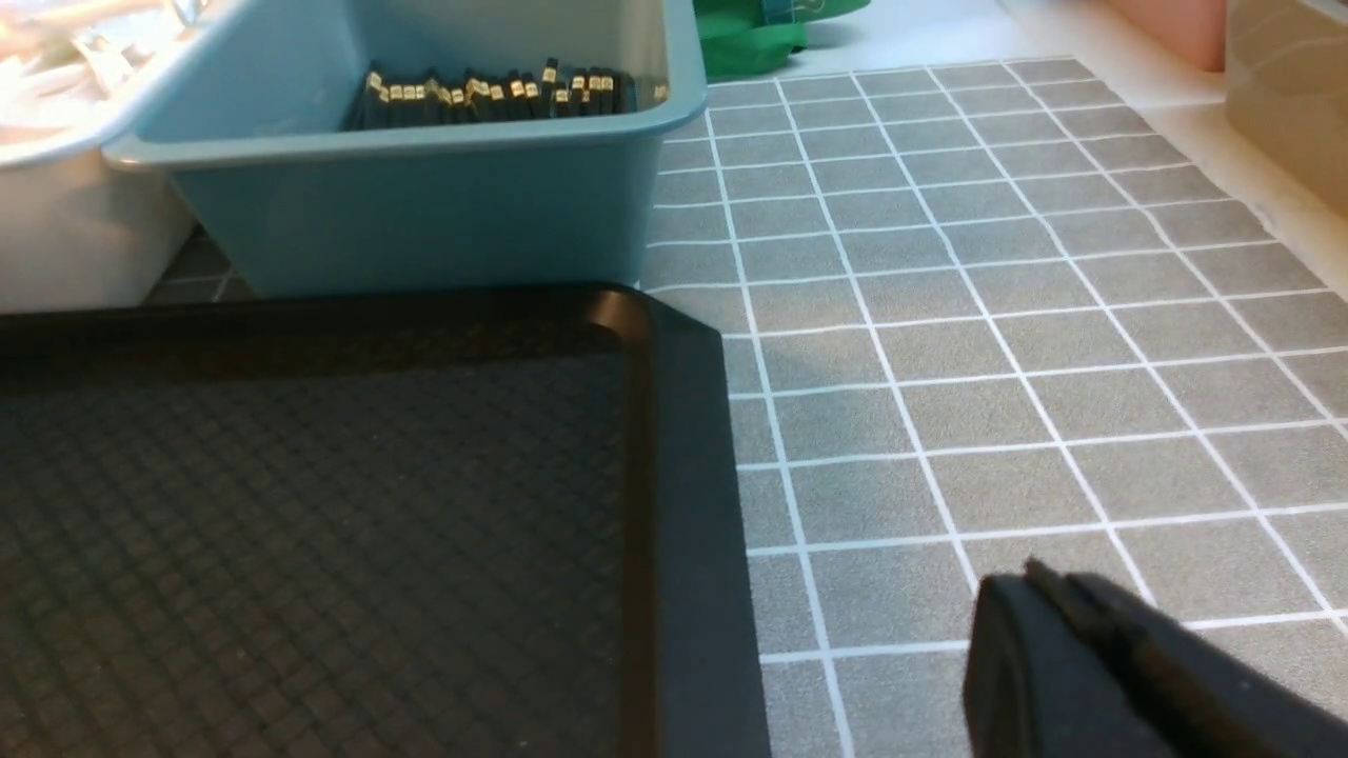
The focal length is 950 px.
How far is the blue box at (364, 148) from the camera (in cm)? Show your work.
True size ≈ 20.3 cm
Opposite edges: (105, 148), (659, 148)
Apparent size = 659 − 105 = 554 px
Distance from the camera = focal length × true size ÷ apparent size = 950 × 20.3 ÷ 554 = 34.8 cm
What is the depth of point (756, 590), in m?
0.30
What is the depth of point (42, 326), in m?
0.40
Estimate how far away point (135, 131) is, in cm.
35.9
